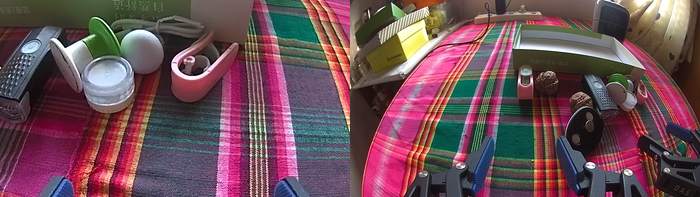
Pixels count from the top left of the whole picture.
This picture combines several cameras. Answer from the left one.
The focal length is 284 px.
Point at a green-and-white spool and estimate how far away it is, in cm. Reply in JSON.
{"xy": [86, 51], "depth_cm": 14.5}
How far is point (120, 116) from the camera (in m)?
0.14
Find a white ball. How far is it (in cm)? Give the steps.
Pixel: (142, 51)
Opposite edges: (128, 32), (157, 68)
Span in pixels = √((157 − 128)² + (68 − 32)²) = 46 px
True span ≈ 2.6 cm
Distance from the camera = focal length × true span / span in pixels = 284 × 2.6 / 46 = 16.1 cm
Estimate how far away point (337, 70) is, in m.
0.17
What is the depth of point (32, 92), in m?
0.14
